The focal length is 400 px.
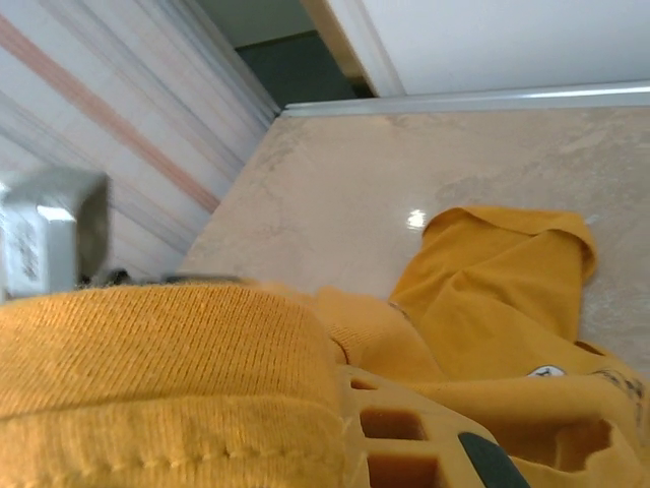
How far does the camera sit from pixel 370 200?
58.8cm

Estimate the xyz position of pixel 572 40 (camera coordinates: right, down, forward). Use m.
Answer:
(0.327, -0.263, 0.519)

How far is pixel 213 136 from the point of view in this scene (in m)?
0.84

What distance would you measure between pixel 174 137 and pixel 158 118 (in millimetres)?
45

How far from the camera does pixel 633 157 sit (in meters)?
0.42

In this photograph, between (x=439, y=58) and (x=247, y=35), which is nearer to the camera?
(x=439, y=58)

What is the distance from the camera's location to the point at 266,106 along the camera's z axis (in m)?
0.88

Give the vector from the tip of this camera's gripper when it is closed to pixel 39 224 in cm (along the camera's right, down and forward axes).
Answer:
(-9.9, -4.0, 4.3)

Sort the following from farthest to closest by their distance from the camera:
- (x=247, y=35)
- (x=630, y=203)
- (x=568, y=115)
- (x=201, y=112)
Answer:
(x=247, y=35), (x=201, y=112), (x=568, y=115), (x=630, y=203)

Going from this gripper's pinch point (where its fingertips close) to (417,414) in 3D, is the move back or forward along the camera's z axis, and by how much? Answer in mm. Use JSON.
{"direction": "back", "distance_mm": 24}

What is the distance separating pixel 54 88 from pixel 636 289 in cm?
80.9

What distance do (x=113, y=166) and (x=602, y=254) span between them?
73.9 cm

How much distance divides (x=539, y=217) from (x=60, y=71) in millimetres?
723

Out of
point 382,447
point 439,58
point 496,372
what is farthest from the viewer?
point 439,58

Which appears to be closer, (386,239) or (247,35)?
(386,239)

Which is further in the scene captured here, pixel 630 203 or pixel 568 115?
pixel 568 115

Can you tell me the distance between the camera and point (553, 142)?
0.48m

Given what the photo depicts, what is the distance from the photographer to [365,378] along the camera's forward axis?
0.08 metres

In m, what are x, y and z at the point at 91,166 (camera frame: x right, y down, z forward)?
(-0.399, -0.130, 0.686)

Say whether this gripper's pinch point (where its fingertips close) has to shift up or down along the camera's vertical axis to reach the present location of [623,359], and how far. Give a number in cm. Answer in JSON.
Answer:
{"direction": "down", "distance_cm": 6.5}

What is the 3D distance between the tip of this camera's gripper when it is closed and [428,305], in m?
0.35

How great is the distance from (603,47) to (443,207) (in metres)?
0.29

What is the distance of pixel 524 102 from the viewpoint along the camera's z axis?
53.8 cm

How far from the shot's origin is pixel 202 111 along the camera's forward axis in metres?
0.81

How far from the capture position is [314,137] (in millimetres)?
753

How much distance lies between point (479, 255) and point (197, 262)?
50.3cm

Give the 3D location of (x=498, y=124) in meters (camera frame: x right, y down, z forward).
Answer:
(0.237, -0.158, 0.537)
